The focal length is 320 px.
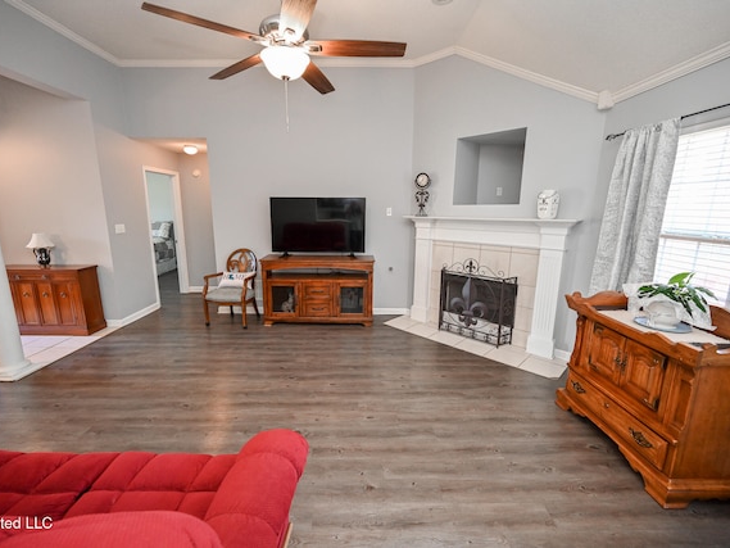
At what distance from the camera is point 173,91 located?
3930 millimetres

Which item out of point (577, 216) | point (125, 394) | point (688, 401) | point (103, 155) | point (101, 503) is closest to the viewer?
point (101, 503)

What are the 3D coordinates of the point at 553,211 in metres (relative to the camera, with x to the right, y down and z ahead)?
(1.73, -0.58, 3.06)

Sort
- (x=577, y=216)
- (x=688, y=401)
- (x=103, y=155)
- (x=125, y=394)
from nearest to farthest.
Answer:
(x=688, y=401)
(x=125, y=394)
(x=577, y=216)
(x=103, y=155)

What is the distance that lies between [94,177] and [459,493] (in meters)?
4.60

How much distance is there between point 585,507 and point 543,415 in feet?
2.49

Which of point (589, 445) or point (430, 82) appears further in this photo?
point (430, 82)

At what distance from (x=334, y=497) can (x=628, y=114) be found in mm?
3387

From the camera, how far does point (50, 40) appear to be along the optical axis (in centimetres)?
292

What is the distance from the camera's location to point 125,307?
3969 mm

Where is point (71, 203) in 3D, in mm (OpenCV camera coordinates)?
(-3406, -817, 3571)

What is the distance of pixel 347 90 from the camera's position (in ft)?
13.1

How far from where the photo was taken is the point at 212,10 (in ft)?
9.21

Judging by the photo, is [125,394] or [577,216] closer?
[125,394]

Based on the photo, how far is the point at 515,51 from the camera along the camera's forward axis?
3040mm

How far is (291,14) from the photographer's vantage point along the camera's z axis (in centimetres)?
183

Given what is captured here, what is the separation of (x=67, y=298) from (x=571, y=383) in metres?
4.97

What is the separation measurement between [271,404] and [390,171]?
3111 millimetres

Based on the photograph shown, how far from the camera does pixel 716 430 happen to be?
163 centimetres

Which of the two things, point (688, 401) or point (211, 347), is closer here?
point (688, 401)

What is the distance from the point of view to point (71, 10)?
9.09 feet

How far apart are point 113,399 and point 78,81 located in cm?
330

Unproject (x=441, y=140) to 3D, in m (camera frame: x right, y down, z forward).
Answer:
(0.89, -1.57, 3.85)
